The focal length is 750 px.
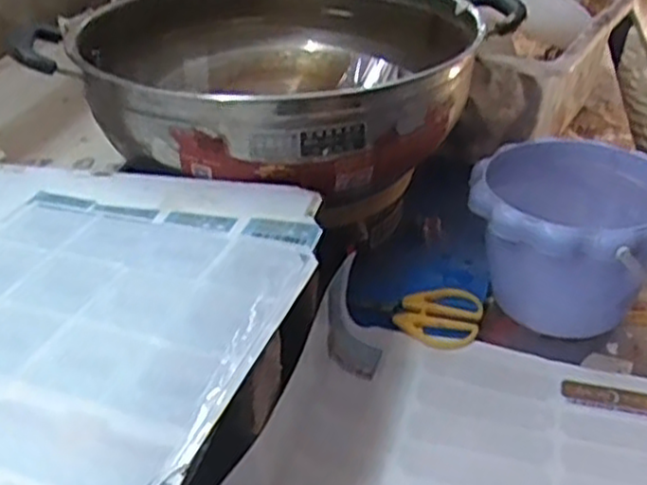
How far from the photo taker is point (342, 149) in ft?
1.646

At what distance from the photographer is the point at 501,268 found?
57.2cm

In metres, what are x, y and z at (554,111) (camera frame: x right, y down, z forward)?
(0.243, -0.138, 0.777)

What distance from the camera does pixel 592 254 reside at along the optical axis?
1.634ft

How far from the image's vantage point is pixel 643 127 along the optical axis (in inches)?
54.58

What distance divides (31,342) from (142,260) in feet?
0.262

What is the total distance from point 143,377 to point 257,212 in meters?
0.153

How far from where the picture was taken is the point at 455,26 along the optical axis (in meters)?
0.624

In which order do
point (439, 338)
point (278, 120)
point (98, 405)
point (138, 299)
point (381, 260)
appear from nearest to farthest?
1. point (98, 405)
2. point (138, 299)
3. point (278, 120)
4. point (439, 338)
5. point (381, 260)

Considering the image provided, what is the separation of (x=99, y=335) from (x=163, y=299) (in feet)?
0.129

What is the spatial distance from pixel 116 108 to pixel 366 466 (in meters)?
0.302

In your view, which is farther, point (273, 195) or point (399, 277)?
point (399, 277)

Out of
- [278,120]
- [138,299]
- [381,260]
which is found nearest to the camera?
[138,299]

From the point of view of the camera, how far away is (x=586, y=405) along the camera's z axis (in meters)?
0.514

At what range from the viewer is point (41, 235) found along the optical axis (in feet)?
1.553

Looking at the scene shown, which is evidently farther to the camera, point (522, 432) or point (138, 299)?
point (522, 432)

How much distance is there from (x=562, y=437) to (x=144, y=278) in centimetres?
28.5

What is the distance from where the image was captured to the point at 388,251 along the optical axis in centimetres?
65.9

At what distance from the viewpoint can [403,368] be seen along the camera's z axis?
549 millimetres

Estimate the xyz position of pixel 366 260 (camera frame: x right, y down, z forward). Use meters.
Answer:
(0.036, 0.015, 0.625)

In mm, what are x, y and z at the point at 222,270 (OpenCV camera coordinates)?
(-58, 16, 429)

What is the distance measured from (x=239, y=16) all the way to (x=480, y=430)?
44.2cm

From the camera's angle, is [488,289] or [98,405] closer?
[98,405]
